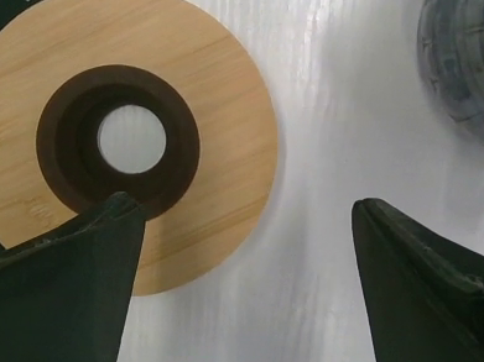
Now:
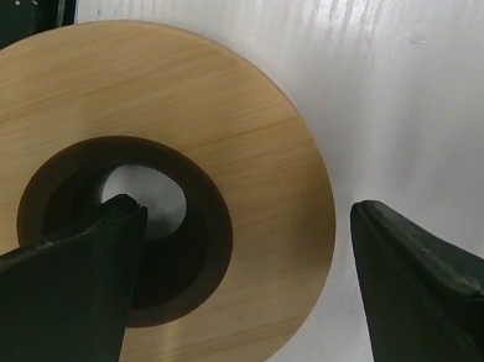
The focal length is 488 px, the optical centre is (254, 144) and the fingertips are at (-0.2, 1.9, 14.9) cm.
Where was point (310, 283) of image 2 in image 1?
[265, 166]
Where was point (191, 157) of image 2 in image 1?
[163, 78]
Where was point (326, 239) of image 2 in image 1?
[271, 129]
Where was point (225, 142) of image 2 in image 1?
[187, 63]
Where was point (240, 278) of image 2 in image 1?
[210, 170]
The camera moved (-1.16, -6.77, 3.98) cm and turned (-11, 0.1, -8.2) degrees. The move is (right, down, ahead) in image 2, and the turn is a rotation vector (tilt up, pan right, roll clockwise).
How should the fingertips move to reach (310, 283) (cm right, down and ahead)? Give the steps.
Match in image 1: (265, 166)
Lens distortion: small
With the camera's turn undone = (265, 166) rotated by (11, -0.1, 8.2) degrees = (268, 73)
Shift in y = 73 − 283 = -210 px
Pixels from centre = 73 − 144 = -71 px
Depth = (focal length × move down − pixels from centre × move ahead) / shift = (488 × (-6.77) − (-71) × 3.98) / (-210) = (-3303.76 − (-282.58)) / (-210) = -3021.18 / (-210) = 14.4 cm
Right of the camera = (x − centre x) × depth / focal length = (310 − 254) × 14.4 / 488 = 1.7 cm
Down from the camera = (y − centre y) × depth / focal length = (283 − 144) × 14.4 / 488 = 4.1 cm
Offset = (right, down, depth) − fingertips = (1.7, 4.1, 14.4) − (-0.2, 1.9, 14.9) = (1.9, 2.2, -0.5) cm
Would closing now pinch that exact spot? maybe
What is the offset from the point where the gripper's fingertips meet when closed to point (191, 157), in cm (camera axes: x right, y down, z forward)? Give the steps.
Match in image 1: (163, 78)
Lens distortion: small
With the camera's turn undone = (163, 78) rotated by (11, -0.1, 8.2) degrees = (175, -34)
Shift in y = -34 − 157 = -191 px
Pixels from centre = -34 − 144 = -178 px
Depth = (focal length × move down − pixels from centre × move ahead) / shift = (488 × (-6.77) − (-178) × 3.98) / (-191) = (-3303.76 − (-708.44)) / (-191) = -2595.32 / (-191) = 13.6 cm
Right of the camera = (x − centre x) × depth / focal length = (191 − 254) × 13.6 / 488 = -1.8 cm
Down from the camera = (y − centre y) × depth / focal length = (157 − 144) × 13.6 / 488 = 0.4 cm
Offset = (right, down, depth) − fingertips = (-1.8, 0.4, 13.6) − (-0.2, 1.9, 14.9) = (-1.6, -1.5, -1.3) cm
Would closing now pinch that exact spot? no
